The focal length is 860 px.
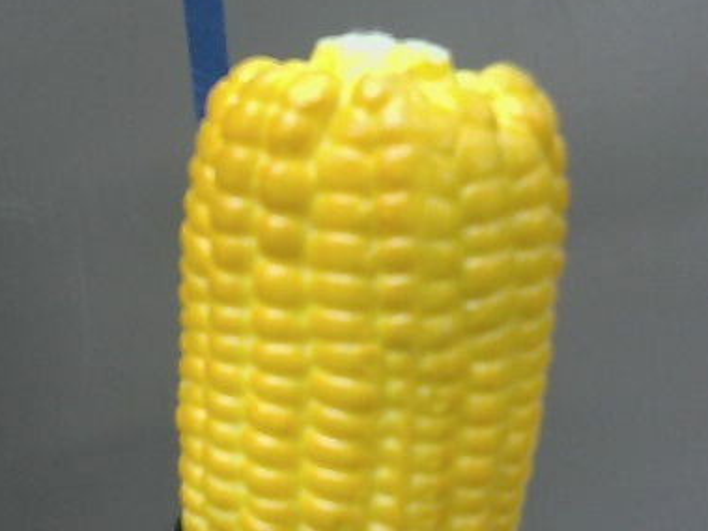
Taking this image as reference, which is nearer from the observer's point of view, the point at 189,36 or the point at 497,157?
the point at 497,157

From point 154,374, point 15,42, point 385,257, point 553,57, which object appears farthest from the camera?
point 553,57

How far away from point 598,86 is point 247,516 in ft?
0.57

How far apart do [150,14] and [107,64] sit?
15mm

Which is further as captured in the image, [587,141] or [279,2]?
[587,141]

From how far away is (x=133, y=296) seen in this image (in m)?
0.21

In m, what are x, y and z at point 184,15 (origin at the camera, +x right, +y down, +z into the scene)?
(-0.039, -0.058, 0.197)

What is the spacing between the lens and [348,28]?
8.36 inches

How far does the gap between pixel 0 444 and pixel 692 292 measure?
0.655 ft

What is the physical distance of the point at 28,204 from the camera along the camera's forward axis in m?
0.19

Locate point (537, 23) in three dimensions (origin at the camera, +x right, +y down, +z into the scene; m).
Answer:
(0.047, -0.063, 0.230)

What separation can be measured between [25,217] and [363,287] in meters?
0.12

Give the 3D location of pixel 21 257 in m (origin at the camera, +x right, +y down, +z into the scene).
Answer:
(-0.078, -0.002, 0.196)

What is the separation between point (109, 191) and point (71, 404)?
5.4 centimetres

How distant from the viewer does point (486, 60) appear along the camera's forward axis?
0.23 metres

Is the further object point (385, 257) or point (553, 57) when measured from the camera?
point (553, 57)

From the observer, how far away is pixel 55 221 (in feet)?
0.65

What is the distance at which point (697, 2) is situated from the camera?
0.808 ft

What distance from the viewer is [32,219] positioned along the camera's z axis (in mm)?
195

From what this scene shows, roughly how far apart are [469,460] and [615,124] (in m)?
0.16

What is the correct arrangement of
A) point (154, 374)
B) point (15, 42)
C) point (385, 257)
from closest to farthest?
point (385, 257) < point (15, 42) < point (154, 374)

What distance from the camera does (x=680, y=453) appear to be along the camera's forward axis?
0.922ft

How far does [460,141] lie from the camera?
0.315ft
